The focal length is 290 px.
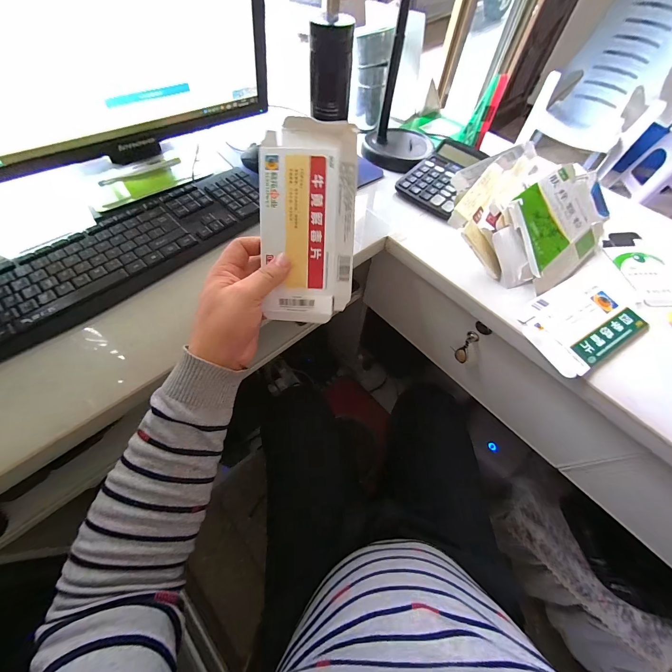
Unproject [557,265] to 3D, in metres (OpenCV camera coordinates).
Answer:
(0.303, -0.096, 0.396)

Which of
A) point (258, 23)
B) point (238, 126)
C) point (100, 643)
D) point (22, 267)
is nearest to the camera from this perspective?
point (100, 643)

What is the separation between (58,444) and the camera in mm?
268

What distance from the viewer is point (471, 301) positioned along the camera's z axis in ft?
1.286

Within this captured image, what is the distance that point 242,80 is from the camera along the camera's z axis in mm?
569

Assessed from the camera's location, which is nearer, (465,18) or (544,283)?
(544,283)

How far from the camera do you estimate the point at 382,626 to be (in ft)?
0.872

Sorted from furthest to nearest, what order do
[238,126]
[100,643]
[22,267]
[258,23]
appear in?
1. [238,126]
2. [258,23]
3. [22,267]
4. [100,643]

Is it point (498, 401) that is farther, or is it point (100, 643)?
point (498, 401)

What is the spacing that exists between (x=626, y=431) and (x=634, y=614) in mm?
695

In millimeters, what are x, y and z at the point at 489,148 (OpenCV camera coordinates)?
(324, -395, 612)

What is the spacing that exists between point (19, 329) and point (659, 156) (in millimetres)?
2871

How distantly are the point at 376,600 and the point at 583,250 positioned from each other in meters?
0.526

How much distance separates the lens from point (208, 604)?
2.679ft

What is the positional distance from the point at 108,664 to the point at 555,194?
64.6 centimetres

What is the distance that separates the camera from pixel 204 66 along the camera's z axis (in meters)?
0.547

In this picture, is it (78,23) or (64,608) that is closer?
(64,608)

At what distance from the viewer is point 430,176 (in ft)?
1.625

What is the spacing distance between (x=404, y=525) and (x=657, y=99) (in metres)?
2.753

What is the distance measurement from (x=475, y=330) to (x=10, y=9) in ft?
2.537

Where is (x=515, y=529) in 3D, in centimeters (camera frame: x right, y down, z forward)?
(45.4, 48.9, 73.3)

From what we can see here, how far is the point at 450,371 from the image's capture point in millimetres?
558

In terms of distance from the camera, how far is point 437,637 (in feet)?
0.813
